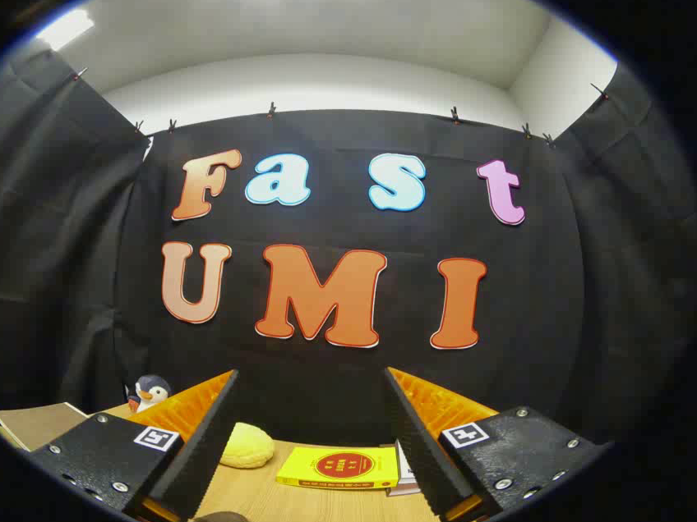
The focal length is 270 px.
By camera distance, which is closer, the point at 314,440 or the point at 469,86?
the point at 314,440

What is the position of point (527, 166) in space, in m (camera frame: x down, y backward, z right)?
(-0.451, -0.890, 0.773)

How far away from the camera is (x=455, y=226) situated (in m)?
0.842

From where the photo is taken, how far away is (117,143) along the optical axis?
0.826 m

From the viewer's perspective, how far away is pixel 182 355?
2.580 ft

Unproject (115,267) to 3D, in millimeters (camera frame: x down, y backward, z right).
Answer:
(33, -833, -982)

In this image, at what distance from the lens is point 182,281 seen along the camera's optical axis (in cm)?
85.0

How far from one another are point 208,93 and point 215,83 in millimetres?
131

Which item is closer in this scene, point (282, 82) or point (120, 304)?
point (120, 304)

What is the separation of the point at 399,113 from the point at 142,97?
6.200 feet

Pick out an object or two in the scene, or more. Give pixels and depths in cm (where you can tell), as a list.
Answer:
- yellow book [340, 467]
- small penguin toy [149, 391]: 47.4 cm
- tan board [39, 423]
- wooden table [306, 510]

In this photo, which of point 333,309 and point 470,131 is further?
point 470,131

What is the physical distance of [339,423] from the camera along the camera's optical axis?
0.699 m

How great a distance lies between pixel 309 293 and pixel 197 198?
638 mm

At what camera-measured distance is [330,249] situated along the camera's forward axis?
2.750 feet

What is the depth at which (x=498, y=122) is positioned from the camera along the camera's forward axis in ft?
3.350

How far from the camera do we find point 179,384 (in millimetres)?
758

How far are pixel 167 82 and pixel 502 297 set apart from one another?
2.518 metres
